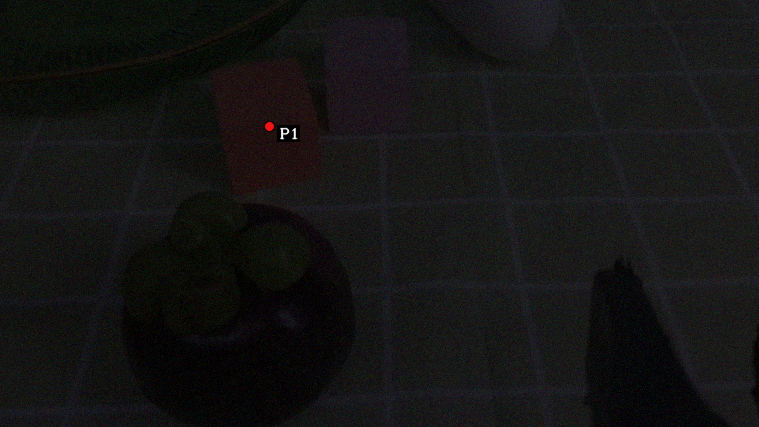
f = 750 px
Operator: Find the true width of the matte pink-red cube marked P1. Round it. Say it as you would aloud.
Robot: three centimetres
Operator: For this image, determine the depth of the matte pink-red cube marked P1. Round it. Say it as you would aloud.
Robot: twenty-seven centimetres
